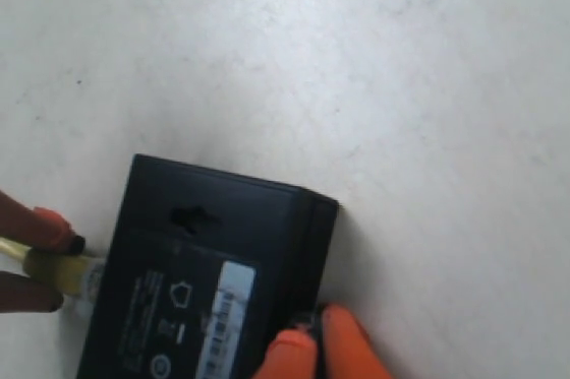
Distance between end-effector fingertips and the box at (204, 296)?
(A) 3.1 cm (B) 1.9 cm (C) 4.9 cm
(A)
